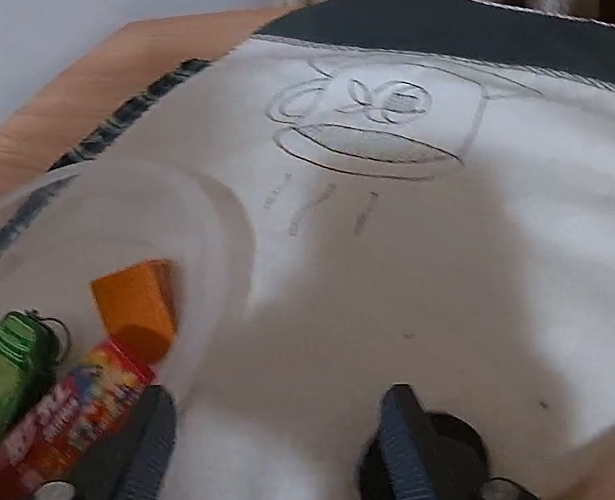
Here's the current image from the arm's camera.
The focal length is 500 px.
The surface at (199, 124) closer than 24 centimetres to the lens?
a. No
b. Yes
a.

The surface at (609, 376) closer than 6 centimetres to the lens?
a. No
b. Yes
a.

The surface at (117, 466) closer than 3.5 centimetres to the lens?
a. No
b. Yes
a.

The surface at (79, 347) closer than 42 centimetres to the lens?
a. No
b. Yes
b.

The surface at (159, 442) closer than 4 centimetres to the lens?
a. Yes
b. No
b.

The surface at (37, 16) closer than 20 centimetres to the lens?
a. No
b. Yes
a.

